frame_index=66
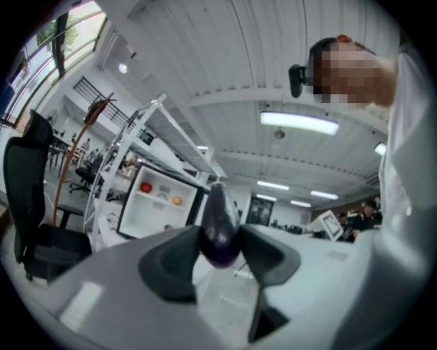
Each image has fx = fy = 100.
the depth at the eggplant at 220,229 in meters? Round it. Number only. 0.1
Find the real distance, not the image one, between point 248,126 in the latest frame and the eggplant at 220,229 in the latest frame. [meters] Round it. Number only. 2.3
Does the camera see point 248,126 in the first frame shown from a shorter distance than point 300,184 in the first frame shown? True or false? true
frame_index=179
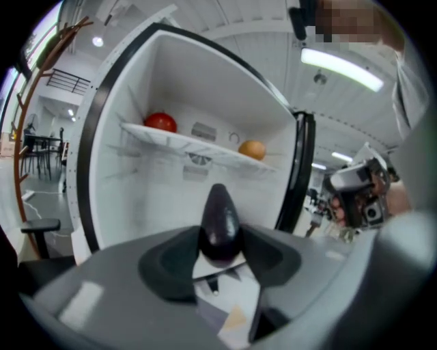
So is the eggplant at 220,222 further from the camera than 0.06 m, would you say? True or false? true
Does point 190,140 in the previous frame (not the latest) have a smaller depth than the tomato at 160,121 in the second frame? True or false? false
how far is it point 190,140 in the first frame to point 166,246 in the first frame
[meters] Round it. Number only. 1.4
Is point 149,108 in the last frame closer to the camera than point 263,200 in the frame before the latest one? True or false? true
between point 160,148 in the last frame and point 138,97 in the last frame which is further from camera point 160,148 in the last frame
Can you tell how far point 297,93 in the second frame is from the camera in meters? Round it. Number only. 1.4
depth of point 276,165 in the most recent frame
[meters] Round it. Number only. 0.3
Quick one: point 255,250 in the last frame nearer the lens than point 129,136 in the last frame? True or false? true
